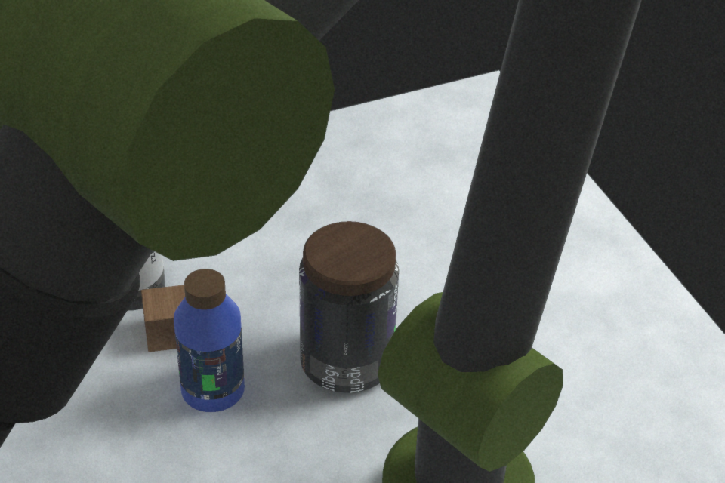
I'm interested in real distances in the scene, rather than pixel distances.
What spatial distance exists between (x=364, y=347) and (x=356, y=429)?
2.61 inches

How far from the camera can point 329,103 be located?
435 millimetres

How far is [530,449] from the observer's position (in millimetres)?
1026

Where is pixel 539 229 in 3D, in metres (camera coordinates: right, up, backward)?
(0.104, 0.007, -0.789)

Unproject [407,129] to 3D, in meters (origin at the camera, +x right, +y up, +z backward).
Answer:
(0.044, 0.110, -1.315)

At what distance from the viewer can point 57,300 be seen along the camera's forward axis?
0.44 metres

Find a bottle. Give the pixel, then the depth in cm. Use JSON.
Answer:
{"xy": [209, 343], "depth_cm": 99.3}

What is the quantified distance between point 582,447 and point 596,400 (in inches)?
2.00

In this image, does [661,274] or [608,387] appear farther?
[661,274]

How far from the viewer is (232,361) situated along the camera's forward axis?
1.02m

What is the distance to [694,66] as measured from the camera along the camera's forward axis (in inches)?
114.98

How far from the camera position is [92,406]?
104.7 centimetres

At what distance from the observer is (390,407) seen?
3.457 ft

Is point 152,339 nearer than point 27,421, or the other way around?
point 27,421

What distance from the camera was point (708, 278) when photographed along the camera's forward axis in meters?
2.43

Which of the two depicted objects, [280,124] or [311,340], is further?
[311,340]

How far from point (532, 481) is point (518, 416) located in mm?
117

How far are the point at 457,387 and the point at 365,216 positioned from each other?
0.39 m
